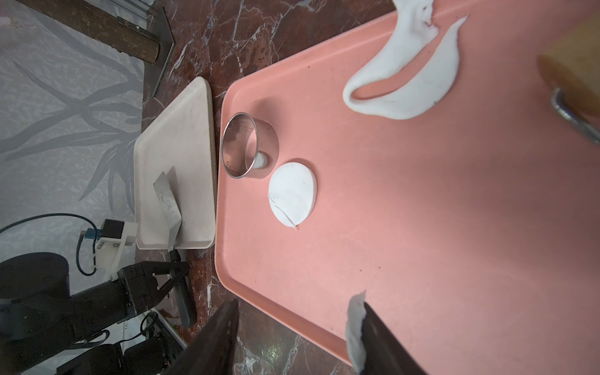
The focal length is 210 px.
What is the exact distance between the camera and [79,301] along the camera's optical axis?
273 millimetres

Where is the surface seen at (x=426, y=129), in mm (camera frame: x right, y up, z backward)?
(100, 41, -158)

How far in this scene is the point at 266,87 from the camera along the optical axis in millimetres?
268

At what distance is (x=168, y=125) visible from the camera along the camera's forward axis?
1.493ft

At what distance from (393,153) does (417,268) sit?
8.5 cm

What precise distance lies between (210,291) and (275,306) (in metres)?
0.151

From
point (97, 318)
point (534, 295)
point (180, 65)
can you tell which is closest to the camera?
point (534, 295)

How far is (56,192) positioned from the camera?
0.520 m

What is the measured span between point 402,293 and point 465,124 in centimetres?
12.4

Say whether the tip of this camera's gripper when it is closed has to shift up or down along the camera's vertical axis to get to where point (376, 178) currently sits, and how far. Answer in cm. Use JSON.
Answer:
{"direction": "up", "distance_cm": 5.8}

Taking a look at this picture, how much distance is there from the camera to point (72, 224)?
0.546 meters

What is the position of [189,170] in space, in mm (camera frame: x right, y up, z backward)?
(-193, 31, -393)

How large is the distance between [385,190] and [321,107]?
0.101 meters

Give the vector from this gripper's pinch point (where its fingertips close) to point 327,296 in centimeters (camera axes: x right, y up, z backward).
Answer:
(3.3, -4.8, -11.2)

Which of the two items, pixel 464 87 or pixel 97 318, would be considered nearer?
pixel 464 87

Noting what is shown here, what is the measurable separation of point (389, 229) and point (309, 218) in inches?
3.11

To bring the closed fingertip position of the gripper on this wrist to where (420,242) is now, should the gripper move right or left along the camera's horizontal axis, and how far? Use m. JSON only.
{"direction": "right", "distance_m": 0.095}

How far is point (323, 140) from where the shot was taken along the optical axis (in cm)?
21.4

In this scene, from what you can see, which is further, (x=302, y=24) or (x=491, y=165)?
(x=302, y=24)

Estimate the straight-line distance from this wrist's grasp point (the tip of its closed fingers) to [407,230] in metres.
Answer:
0.114

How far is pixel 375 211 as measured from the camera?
0.591 feet

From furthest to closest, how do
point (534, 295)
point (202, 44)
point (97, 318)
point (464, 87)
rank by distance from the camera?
point (202, 44)
point (97, 318)
point (464, 87)
point (534, 295)

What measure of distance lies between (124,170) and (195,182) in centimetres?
40.2

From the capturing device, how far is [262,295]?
0.264 metres

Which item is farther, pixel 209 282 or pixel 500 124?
pixel 209 282

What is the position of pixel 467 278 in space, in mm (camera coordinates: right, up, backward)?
(117, -56, -142)

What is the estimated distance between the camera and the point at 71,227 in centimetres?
54.3
